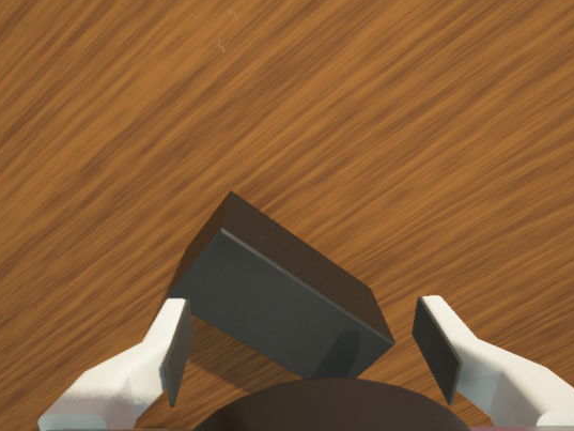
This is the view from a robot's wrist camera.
is point (x=470, y=55) behind point (x=243, y=383) depth-wise No.
is point (x=427, y=145) behind the block located at (x=280, y=295) depth-wise Yes.
is point (x=546, y=105) behind point (x=237, y=272) depth-wise Yes.
is point (x=27, y=329) behind point (x=263, y=95) depth-wise Yes.
I'm wondering how far point (x=427, y=145) is from point (x=237, y=272). Report lengths in centimeters. My estimate is 10.8 cm.
what is distance between the block located at (x=280, y=295) and point (x=546, y=105)
Report lengths in centimeters. Roughly 15.0 cm in a straight line.
